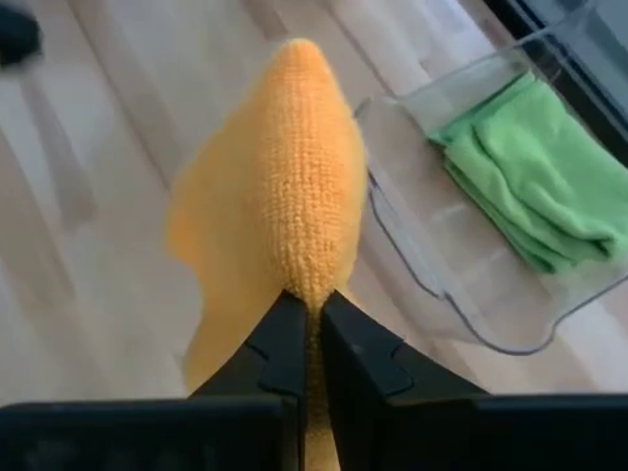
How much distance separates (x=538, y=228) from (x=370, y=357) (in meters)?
0.314

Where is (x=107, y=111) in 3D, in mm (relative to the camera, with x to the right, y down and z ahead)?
(-182, -109, 359)

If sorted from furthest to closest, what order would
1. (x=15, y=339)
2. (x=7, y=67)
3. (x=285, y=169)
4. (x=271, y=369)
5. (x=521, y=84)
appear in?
1. (x=521, y=84)
2. (x=15, y=339)
3. (x=7, y=67)
4. (x=285, y=169)
5. (x=271, y=369)

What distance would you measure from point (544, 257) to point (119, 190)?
347mm

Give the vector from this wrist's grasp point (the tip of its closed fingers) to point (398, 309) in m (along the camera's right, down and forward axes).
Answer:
(0.065, 0.040, 0.234)

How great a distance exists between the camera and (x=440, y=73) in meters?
0.401

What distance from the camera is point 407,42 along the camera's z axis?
0.407m

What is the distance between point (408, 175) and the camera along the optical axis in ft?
1.226

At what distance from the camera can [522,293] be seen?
35.7 centimetres

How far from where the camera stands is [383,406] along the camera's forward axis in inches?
2.40

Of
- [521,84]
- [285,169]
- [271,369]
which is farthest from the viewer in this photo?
[521,84]

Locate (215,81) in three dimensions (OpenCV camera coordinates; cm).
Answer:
(-9.0, -13.9, 37.8)

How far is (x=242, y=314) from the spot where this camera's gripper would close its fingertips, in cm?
2.3

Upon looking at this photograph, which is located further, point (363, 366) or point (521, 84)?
point (521, 84)

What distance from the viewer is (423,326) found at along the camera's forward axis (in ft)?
1.121

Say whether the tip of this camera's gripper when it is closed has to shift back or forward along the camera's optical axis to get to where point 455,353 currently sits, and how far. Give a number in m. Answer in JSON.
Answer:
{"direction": "forward", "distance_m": 0.229}

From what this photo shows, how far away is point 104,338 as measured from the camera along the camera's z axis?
0.312m

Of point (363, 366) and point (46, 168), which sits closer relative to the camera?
point (363, 366)

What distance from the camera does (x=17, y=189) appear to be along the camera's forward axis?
33.2cm

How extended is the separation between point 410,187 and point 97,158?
0.268 meters

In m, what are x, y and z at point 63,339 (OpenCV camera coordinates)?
(-0.191, 0.079, 0.308)

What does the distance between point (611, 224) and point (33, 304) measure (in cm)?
44.3

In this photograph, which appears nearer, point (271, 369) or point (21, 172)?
point (271, 369)

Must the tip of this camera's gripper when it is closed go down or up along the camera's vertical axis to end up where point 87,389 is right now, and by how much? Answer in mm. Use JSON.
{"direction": "down", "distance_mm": 96}

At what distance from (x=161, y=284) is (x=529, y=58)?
15.29 inches

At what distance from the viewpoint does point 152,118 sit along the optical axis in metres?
0.362

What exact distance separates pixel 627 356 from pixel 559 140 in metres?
0.179
